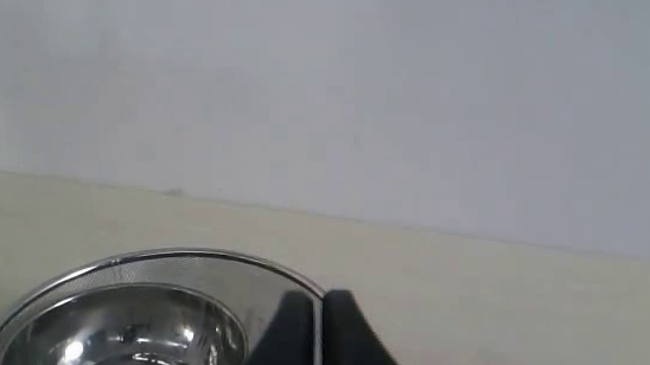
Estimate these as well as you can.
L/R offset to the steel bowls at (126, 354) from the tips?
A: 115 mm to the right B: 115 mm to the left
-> B
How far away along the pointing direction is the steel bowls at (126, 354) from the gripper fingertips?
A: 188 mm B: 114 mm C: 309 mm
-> A
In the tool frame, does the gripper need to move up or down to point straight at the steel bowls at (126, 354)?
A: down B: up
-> A
